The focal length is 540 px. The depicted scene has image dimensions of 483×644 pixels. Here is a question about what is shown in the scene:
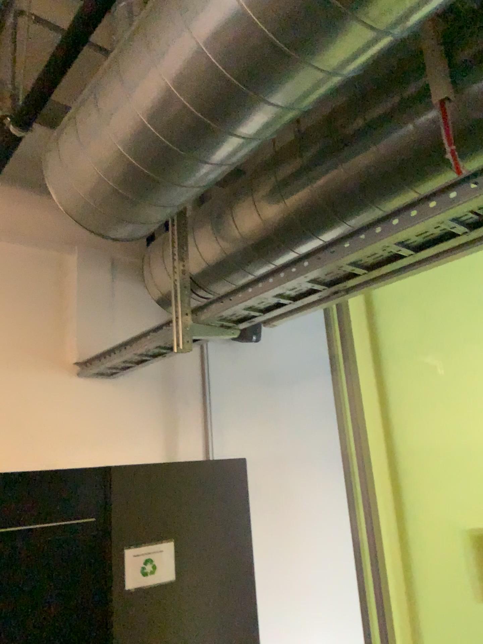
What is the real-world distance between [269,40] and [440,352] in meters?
1.35

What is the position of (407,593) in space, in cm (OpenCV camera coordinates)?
(60, 100, 193)

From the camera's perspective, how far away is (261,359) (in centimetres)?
350

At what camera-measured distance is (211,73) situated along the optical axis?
1.04 metres

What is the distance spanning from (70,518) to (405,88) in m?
1.73

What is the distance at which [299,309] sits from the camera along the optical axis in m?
1.81

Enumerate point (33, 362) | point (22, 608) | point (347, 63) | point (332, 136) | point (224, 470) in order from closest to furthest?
point (347, 63), point (332, 136), point (22, 608), point (224, 470), point (33, 362)

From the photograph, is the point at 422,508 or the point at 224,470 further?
the point at 224,470

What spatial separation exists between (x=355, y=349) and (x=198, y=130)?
132 centimetres

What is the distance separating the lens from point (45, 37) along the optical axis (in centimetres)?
208

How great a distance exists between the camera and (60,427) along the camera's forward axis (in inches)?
100

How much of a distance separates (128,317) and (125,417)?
53 centimetres

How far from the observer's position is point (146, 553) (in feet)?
6.61

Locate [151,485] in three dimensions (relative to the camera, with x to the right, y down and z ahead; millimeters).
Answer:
(-352, 670, 2113)

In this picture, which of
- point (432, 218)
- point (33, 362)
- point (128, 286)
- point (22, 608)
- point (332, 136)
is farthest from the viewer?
point (128, 286)

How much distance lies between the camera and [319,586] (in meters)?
3.27

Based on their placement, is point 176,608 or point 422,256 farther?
point 176,608

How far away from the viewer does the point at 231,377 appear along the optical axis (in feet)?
10.8

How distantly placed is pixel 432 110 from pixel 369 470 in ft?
4.39

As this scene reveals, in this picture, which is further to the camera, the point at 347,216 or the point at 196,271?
the point at 196,271

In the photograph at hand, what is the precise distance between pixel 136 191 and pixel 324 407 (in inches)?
105

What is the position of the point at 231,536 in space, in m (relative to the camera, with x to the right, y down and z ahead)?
(-0.04, 0.94, 2.30)

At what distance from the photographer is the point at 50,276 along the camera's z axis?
2717 millimetres
